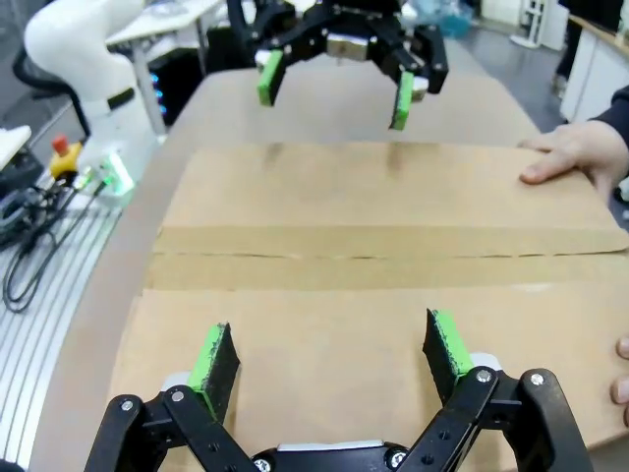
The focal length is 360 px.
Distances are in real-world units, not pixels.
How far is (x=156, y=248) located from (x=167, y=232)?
0.044ft

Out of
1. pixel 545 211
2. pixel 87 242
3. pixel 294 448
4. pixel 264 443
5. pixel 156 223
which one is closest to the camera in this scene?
pixel 294 448

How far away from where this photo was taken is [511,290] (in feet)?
0.582

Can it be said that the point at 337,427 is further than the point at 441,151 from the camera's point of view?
No

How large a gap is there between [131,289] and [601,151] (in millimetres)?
460

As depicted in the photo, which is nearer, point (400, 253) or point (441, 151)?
point (400, 253)

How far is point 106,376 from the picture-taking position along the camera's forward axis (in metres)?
0.257

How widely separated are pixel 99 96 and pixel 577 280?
64.7 centimetres

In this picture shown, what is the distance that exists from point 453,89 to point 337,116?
9.82 inches

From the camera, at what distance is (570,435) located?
0.208ft

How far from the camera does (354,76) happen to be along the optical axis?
2.046 ft

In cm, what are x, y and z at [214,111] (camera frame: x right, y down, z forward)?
(-16.0, -21.1, 53.0)

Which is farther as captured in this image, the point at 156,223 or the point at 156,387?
the point at 156,223

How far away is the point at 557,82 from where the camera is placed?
240.8 cm

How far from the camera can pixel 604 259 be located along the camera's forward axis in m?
0.187

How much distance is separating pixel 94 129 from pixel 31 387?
446 millimetres

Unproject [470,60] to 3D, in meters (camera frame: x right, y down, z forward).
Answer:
(1.281, -1.515, 2.500)

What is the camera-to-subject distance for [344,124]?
19.56 inches

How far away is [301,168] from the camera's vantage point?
256mm

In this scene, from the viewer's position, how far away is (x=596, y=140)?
0.239 m

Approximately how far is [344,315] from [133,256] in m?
0.270

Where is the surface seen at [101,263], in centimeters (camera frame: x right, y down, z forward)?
(-23.1, 2.1, 34.1)

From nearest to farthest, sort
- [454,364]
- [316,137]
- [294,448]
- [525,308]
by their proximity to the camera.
[294,448] → [454,364] → [525,308] → [316,137]
